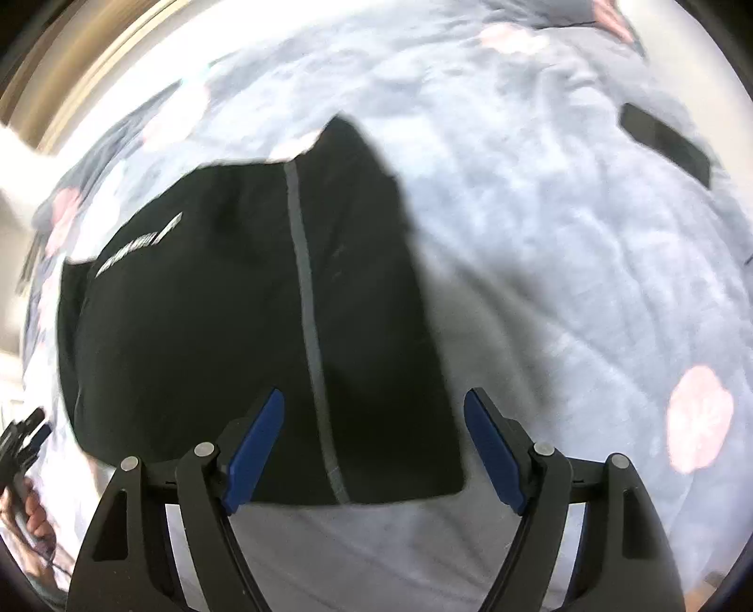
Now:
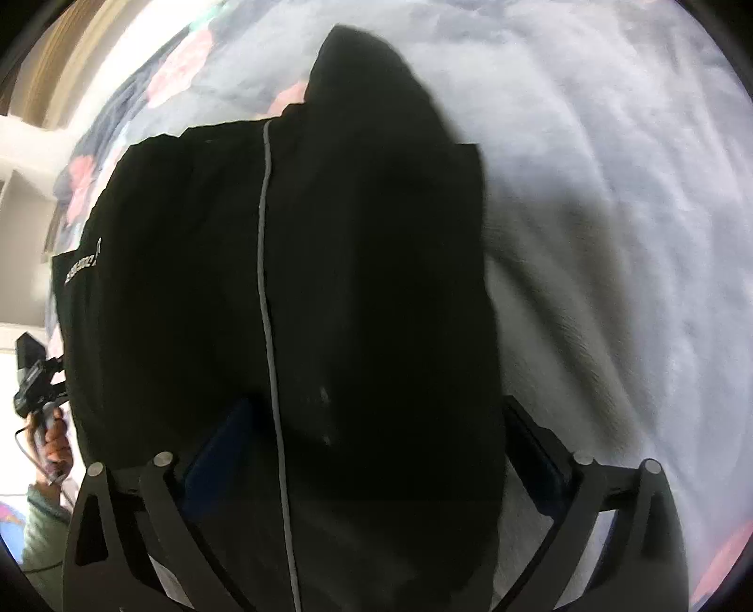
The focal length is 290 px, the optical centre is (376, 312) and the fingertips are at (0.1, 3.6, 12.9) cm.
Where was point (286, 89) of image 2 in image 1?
[282, 147]
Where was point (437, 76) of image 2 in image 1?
[379, 139]
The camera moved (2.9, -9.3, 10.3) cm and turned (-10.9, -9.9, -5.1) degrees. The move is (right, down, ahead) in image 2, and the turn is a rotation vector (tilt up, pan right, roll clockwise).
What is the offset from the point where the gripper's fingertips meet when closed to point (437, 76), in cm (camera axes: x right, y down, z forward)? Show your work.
Same point in image 1: (379, 139)
Lens distortion: too large to triangulate
Depth by eye ≈ 13.5 cm
Right of the camera ≈ 3.9 cm
Down from the camera ≈ -15.1 cm
From the fingertips = (right, down, depth) - fingertips = (3.9, -15.1, 13.5) - (0.1, 3.6, 12.9) = (3.8, -18.7, 0.6) cm
Between the fingers? no
